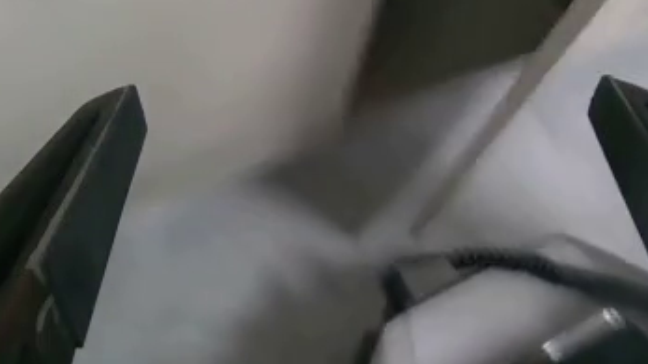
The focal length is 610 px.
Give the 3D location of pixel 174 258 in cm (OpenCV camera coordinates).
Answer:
(-19.8, 10.0, 82.0)

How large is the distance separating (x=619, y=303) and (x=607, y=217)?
36.9cm

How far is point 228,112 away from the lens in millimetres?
569

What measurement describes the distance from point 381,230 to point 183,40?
0.526 m

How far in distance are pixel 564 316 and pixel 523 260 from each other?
6.6 cm

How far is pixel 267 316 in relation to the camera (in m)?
0.815

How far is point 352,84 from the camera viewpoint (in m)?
0.664

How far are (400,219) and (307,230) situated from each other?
0.141 metres

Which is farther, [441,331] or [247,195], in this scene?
[247,195]

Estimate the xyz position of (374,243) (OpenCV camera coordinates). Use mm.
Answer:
(72, 87, 884)

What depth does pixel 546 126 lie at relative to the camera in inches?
40.23

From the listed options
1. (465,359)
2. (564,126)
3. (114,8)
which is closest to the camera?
(114,8)

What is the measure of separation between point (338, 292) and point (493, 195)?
0.294 metres

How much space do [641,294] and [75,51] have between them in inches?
23.25

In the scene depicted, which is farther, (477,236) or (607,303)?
(477,236)

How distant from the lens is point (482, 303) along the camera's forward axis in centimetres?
61.5

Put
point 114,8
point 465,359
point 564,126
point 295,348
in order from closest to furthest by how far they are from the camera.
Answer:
point 114,8 < point 465,359 < point 295,348 < point 564,126

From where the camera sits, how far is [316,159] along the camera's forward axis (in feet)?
3.025

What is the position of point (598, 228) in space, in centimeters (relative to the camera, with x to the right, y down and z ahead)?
(43.0, 7.2, 96.1)

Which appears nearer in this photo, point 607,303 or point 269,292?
point 607,303

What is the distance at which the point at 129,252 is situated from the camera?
813mm

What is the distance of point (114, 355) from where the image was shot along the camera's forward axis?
0.760 metres

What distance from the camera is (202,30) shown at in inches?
16.90
